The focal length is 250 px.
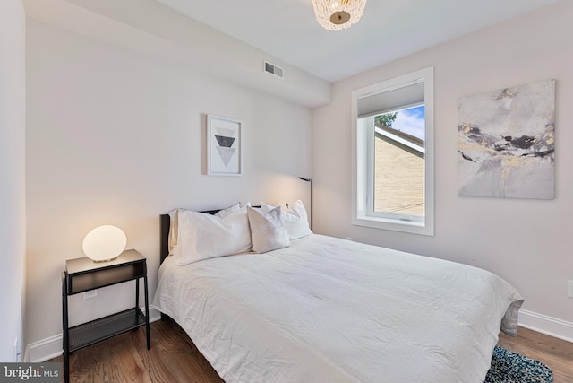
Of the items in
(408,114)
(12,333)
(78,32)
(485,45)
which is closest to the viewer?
(12,333)

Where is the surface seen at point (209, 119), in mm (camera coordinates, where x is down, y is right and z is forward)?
(-743, -804, 2598)

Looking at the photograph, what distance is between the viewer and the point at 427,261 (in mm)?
1993

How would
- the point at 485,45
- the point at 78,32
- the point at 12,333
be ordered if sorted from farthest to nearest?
the point at 485,45
the point at 78,32
the point at 12,333

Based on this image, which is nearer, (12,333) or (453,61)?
(12,333)

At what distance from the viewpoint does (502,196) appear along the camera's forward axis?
2.23m

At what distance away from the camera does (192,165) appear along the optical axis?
253cm

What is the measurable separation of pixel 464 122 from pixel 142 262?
3.12 m

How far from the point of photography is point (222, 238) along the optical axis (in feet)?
7.19

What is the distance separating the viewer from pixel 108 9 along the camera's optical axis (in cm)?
173

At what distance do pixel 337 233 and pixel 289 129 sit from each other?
161 cm

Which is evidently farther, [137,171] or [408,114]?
[408,114]

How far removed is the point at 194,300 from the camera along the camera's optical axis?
1.66 meters

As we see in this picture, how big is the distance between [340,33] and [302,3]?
55 centimetres

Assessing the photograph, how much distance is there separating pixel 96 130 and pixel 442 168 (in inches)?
125

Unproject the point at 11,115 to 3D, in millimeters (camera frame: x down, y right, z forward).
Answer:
(-384, -1389, 1263)

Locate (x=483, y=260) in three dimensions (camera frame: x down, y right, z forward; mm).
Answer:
(650, 1861, 2359)

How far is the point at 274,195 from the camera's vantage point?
3299mm

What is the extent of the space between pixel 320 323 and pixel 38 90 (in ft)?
7.81

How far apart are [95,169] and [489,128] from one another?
3.40m

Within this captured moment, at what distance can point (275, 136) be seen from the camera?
10.8 ft

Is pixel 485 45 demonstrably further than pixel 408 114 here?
No

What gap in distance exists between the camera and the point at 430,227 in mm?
2682
